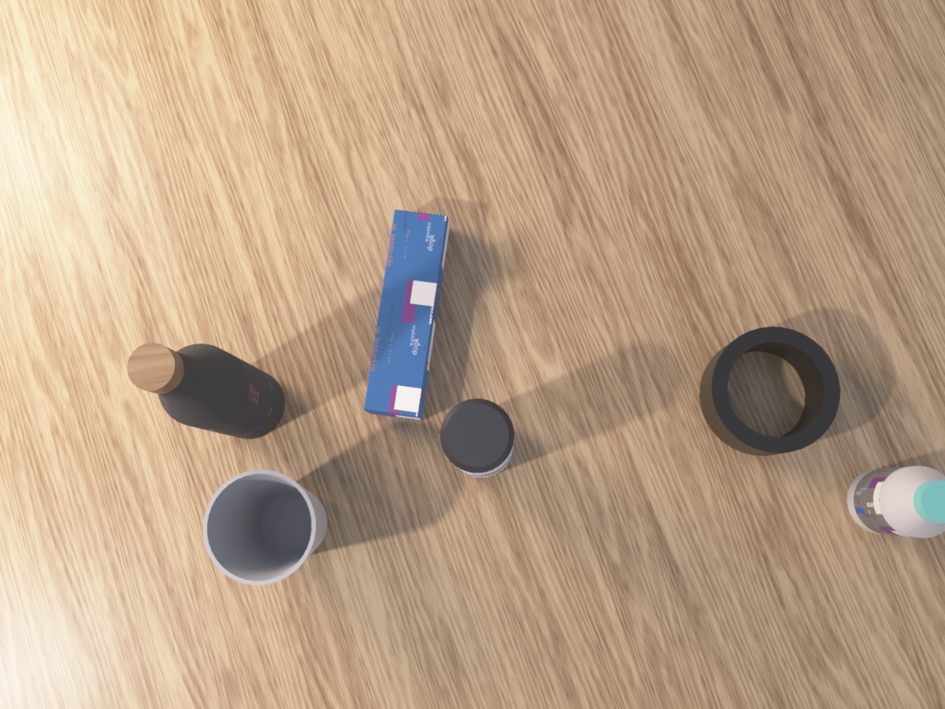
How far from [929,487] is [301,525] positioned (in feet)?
1.59

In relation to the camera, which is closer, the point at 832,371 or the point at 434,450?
the point at 832,371

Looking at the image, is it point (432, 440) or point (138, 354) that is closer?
point (138, 354)

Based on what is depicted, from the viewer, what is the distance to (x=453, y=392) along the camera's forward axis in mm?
806

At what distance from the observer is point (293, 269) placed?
828 millimetres

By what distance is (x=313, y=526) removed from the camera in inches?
26.90

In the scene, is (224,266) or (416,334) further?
(224,266)

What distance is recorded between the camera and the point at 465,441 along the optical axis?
2.184 feet

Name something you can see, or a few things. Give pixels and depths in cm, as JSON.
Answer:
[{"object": "can", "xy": [477, 437], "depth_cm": 66.6}]

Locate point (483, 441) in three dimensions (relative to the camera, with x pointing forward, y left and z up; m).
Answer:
(0.665, -0.008, -0.061)

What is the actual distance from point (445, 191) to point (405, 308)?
0.404ft

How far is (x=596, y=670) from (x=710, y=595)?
4.41 inches

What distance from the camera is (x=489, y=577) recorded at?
30.77 inches

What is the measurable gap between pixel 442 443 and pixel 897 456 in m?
0.39

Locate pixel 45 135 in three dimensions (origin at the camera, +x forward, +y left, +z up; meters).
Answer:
(0.855, 0.387, 0.198)

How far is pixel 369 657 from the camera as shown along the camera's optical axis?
775 millimetres

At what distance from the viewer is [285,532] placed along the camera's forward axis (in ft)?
2.59

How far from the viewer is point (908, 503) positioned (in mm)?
686
